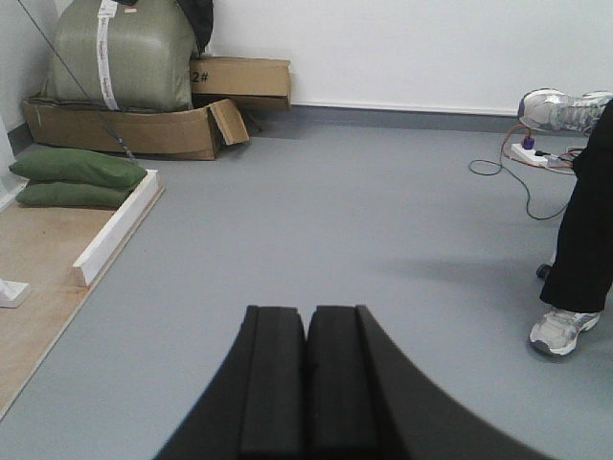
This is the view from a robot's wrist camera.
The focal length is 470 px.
The camera sees the surface at x=147, y=442 at a depth of 1.08 m.
Of the two, the surface at x=443, y=143 and the surface at x=399, y=308, the one nearest the camera is the surface at x=399, y=308.
The camera is separated from the surface at x=381, y=177 by 2.22 m.
Seen from the camera, the surface at x=597, y=59 lies at a depth of 2.42 m.
